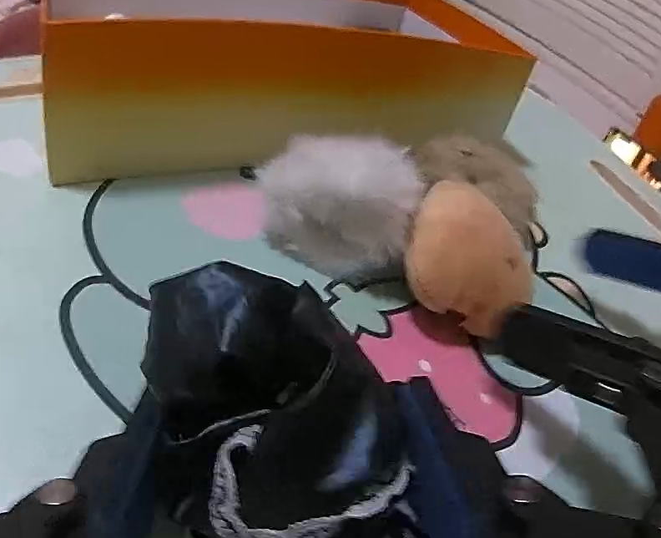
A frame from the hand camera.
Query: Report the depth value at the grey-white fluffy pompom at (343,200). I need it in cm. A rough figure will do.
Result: 16 centimeters
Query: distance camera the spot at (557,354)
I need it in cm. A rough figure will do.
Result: 12 centimeters
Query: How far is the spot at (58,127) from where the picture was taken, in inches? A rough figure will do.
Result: 6 inches
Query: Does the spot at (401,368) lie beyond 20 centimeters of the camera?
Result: no
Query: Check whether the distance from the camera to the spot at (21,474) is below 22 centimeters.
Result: yes
